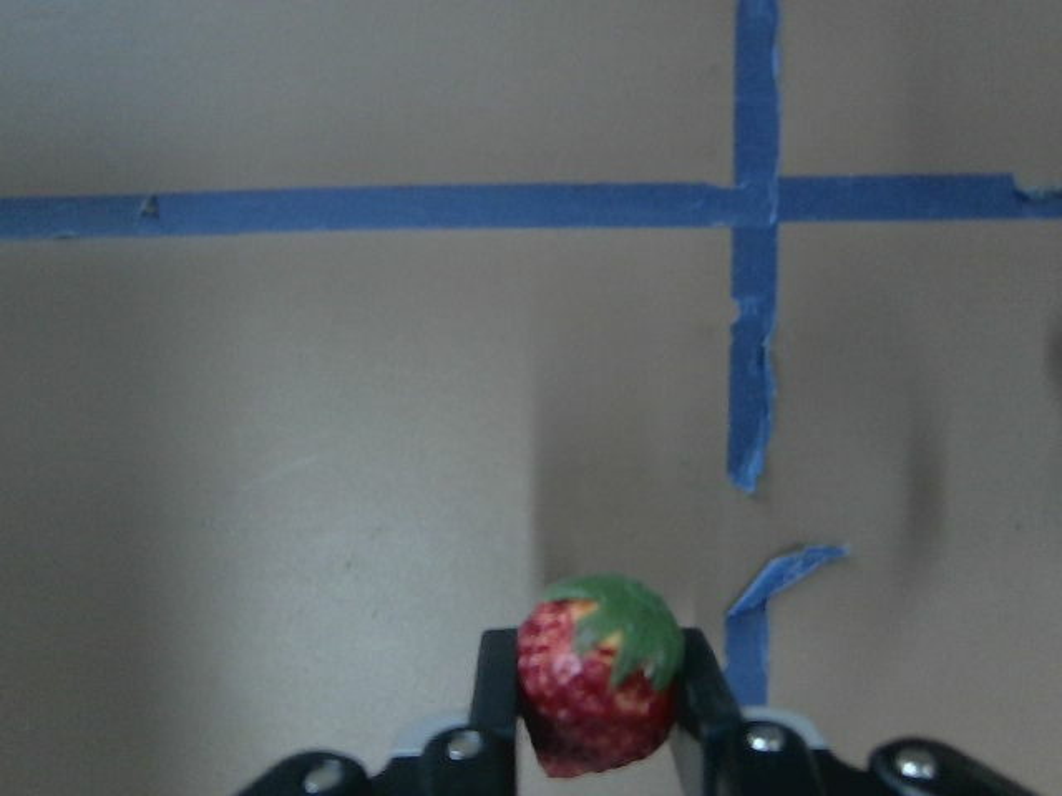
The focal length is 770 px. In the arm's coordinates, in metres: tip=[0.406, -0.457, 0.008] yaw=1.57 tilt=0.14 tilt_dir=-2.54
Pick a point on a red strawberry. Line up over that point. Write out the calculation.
Red strawberry: at (599, 647)
Going straight down, the gripper lands at: (592, 677)
Error right in the image ≈ 0.002 m
Error up in the image ≈ 0.014 m
Image right, in the arm's axes = (cos(yaw), sin(yaw)) = (cos(1.57), sin(1.57)) = (0.001, 1.000)
Image up, in the arm's axes = (-sin(yaw), cos(yaw)) = (-1.000, 0.001)
Move = error right × image right + error up × image up = 0.002 × (0.001, 1.000) + 0.014 × (-1.000, 0.001) = (-0.014, 0.002) m
Goal = tip + move = (0.406, -0.457) + (-0.014, 0.002) = (0.392, -0.455) m
Distance to move = √((-0.014)² + 0.002²) = 0.014 m
Lined up before moving (within 0.02 m)? 0.014 < 0.02, so yes
